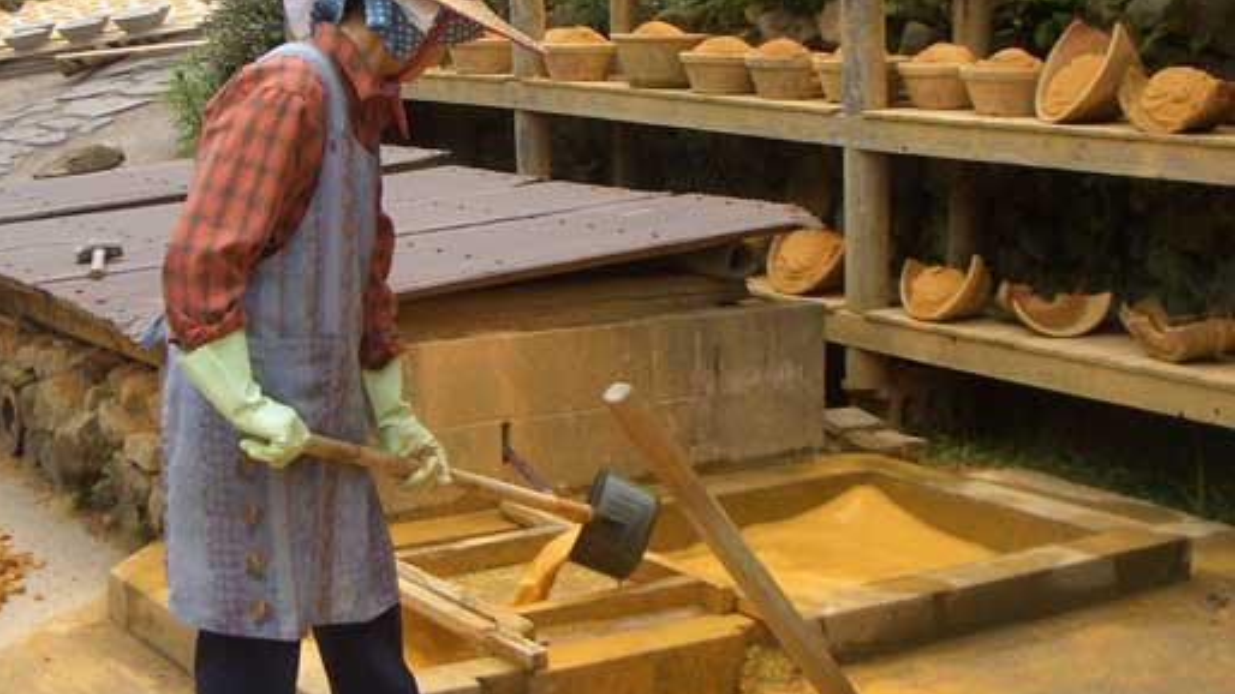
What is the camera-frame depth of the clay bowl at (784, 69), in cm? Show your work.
Opposite edges: (747, 70), (816, 70)
Actual size across the line of sight: about 26.0 cm
Size in the image = 816 - 747 = 69 px
Focal length: about 2010 px
Distance from the camera = focal length * actual size / size in the image = 2010 * 26.0 / 69 = 757.4 cm
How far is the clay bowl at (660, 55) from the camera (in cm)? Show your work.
Opposite edges: (615, 44), (696, 44)
Actual size across the line of sight: about 33.8 cm
Size in the image = 696 - 615 = 81 px
Distance from the camera = focal length * actual size / size in the image = 2010 * 33.8 / 81 = 838.7 cm
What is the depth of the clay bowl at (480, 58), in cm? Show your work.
Opposite edges: (448, 57), (512, 56)
Actual size across the line of sight: about 30.9 cm
Size in the image = sqrt((512 - 448)^2 + (57 - 56)^2) = 64 px
Distance from the camera = focal length * actual size / size in the image = 2010 * 30.9 / 64 = 970.5 cm
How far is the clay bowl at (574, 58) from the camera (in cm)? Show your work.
Opposite edges: (543, 60), (614, 60)
Actual size across the line of sight: about 31.7 cm
Size in the image = 614 - 543 = 71 px
Distance from the camera = focal length * actual size / size in the image = 2010 * 31.7 / 71 = 897.4 cm
